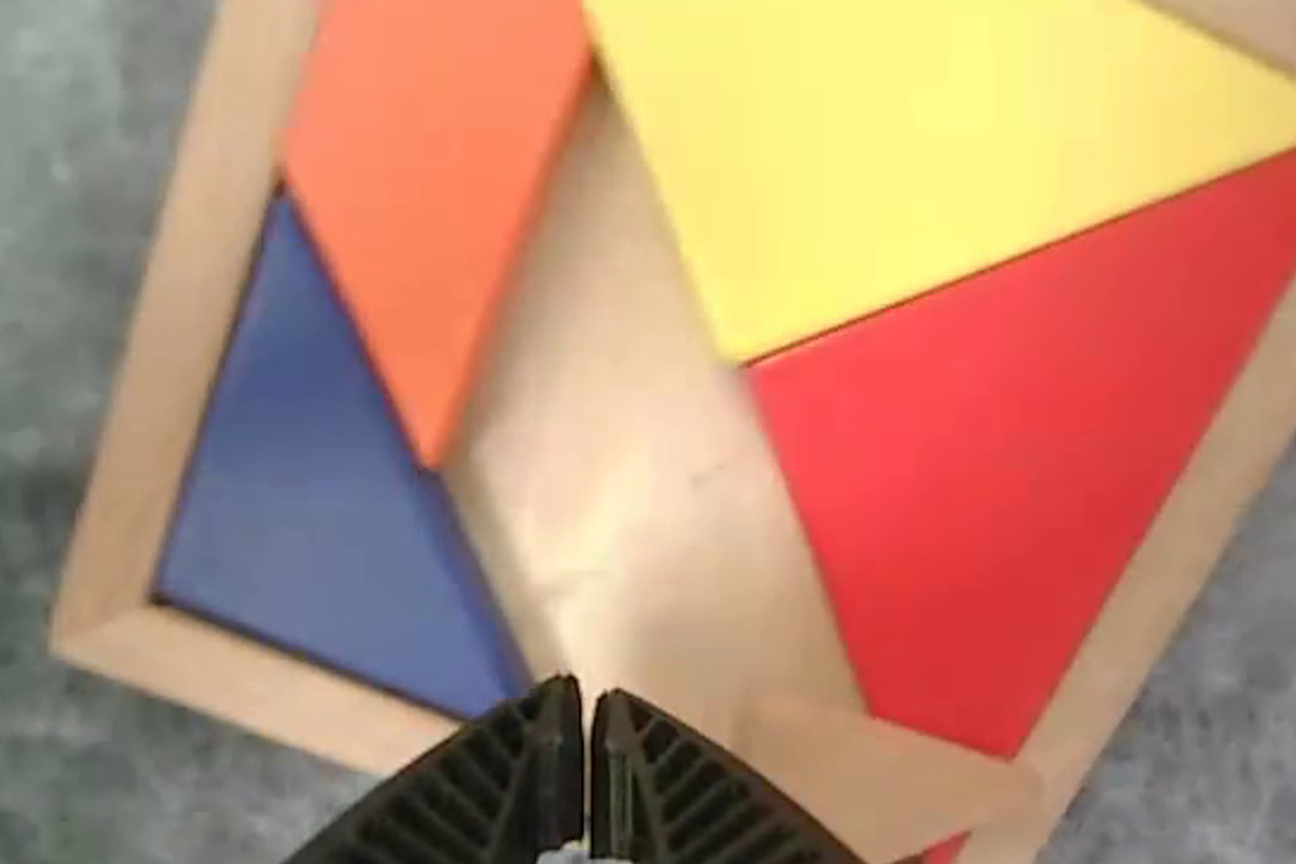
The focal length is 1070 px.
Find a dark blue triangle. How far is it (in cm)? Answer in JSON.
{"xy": [319, 523], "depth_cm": 12.3}
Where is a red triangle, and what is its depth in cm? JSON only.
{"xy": [1028, 452], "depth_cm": 12.1}
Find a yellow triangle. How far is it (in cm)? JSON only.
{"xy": [910, 143], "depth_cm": 11.2}
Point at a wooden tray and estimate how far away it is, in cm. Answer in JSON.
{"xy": [157, 333], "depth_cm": 11.7}
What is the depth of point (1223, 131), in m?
0.112
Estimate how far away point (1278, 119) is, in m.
0.112
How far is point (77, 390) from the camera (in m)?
0.128
